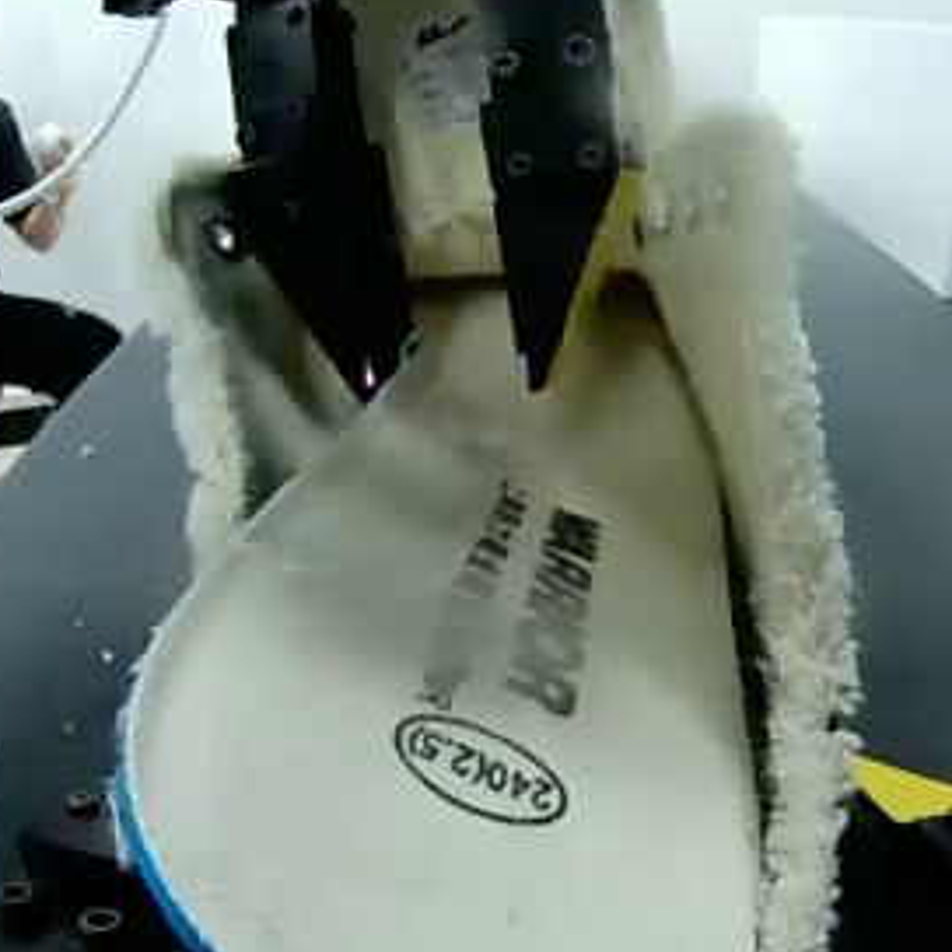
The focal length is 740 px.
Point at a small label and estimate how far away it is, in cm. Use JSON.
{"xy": [467, 761], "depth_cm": 7.7}
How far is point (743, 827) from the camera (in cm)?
7.9
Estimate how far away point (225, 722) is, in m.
0.069
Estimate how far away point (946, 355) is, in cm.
27.8
